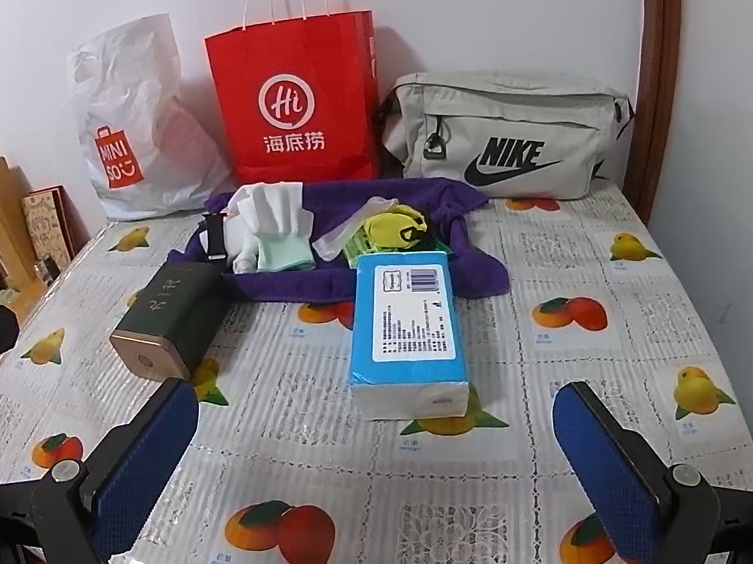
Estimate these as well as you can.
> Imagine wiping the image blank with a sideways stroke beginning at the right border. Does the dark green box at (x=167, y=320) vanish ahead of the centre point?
No
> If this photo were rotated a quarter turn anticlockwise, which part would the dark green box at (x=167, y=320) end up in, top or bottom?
Bottom
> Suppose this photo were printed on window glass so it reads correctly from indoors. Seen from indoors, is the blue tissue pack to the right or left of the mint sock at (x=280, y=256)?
Right
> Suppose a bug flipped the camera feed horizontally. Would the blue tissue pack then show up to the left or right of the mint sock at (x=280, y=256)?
Left
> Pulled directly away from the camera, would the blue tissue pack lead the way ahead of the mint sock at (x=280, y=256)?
No
